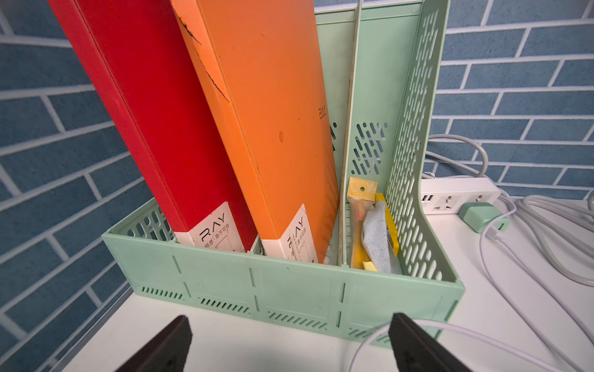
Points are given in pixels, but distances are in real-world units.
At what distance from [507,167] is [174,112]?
581mm

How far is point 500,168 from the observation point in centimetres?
41.6

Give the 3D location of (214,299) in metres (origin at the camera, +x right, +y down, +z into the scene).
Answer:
(-0.080, 0.099, 0.222)

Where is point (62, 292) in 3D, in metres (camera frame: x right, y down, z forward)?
(-0.271, 0.102, 0.246)

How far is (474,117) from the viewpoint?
1.272 ft

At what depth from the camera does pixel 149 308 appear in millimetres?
242

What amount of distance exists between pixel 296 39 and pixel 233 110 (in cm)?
14.6

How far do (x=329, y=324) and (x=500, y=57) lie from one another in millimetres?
472

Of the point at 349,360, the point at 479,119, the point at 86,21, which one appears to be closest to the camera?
the point at 86,21

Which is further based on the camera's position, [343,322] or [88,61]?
[343,322]

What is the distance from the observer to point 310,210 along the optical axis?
9.50 inches

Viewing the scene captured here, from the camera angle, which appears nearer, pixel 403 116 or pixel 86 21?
pixel 86 21

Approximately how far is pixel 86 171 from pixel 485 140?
65.5 centimetres

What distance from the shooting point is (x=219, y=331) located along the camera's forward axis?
0.215 metres

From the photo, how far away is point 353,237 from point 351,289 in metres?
0.130

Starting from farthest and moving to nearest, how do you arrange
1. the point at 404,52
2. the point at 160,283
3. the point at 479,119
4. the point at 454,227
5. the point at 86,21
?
the point at 479,119 → the point at 454,227 → the point at 404,52 → the point at 160,283 → the point at 86,21

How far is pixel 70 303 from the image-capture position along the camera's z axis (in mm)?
254

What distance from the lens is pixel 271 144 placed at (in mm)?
174

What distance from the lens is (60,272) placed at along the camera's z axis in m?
0.243

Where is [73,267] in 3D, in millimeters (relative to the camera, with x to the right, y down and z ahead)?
(-267, 78, 255)

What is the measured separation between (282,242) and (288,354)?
0.101m

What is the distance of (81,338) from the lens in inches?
10.54

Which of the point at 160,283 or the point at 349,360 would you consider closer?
the point at 349,360
